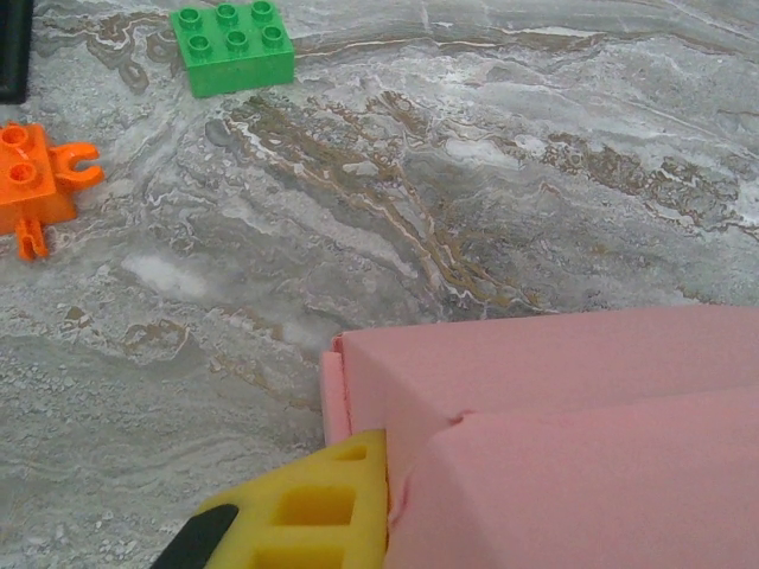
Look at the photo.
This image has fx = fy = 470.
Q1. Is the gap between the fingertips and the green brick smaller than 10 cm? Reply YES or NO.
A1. NO

